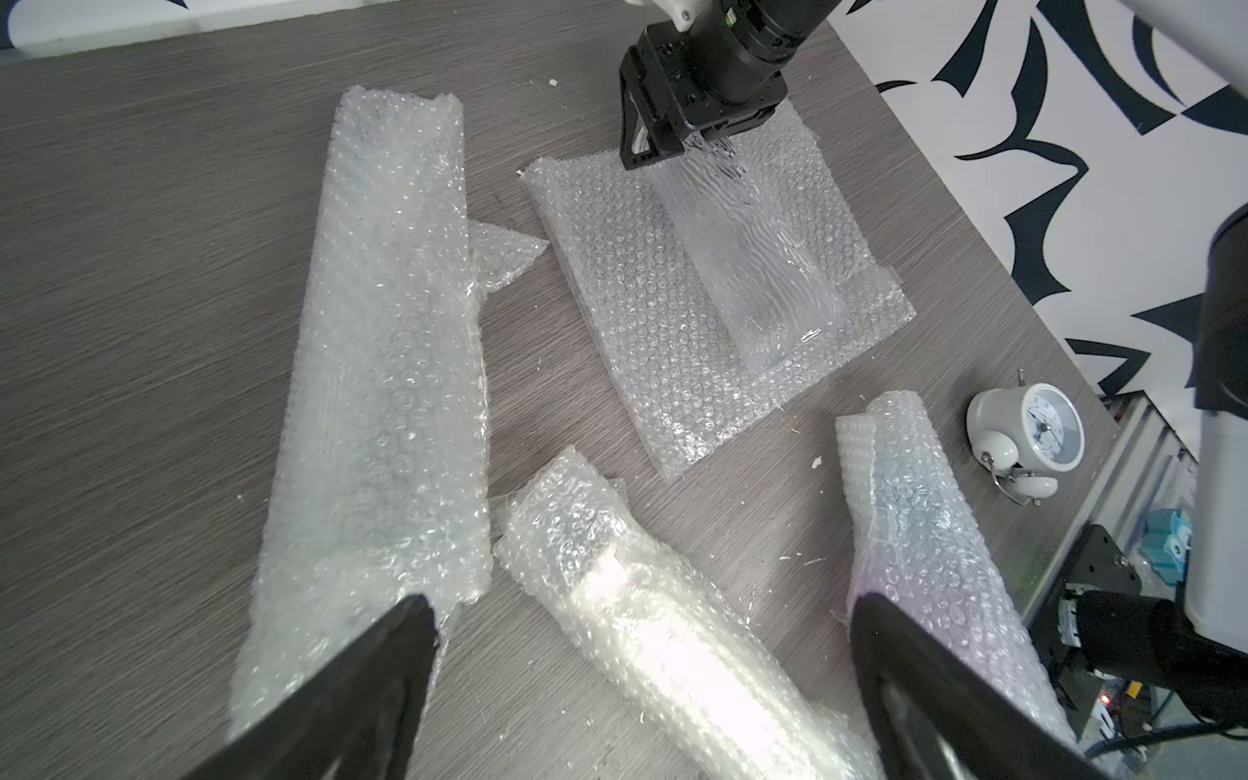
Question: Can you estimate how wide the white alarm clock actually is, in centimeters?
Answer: 10.3 cm

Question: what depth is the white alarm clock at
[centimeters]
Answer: 37.7 cm

